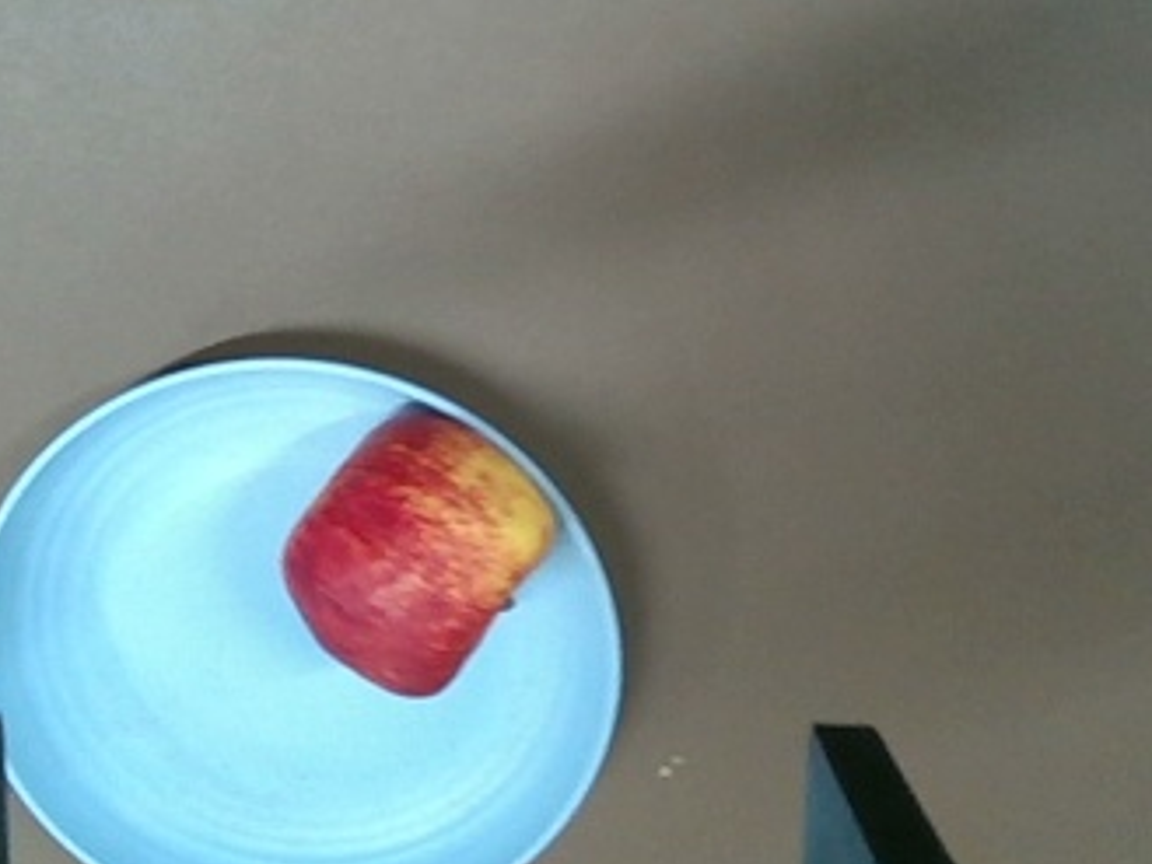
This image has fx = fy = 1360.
Input: Does the light blue plate seen at <215, 764> appear somewhere other than left of the photo's centre?
Output: no
Input: Suppose the right arm holds the light blue plate seen at <215, 764> and the left arm holds the apple seen at <418, 540>, each across its width. Which arm has its fingers closer together, right arm or left arm?
Output: left arm
